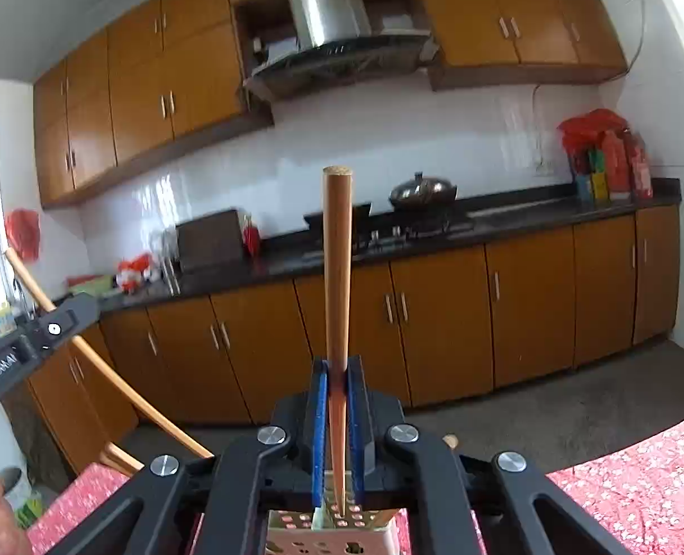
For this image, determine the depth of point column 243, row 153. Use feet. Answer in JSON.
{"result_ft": 6.0}
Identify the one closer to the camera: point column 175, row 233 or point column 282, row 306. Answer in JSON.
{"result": "point column 282, row 306"}
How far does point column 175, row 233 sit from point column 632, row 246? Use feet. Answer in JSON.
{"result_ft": 8.0}
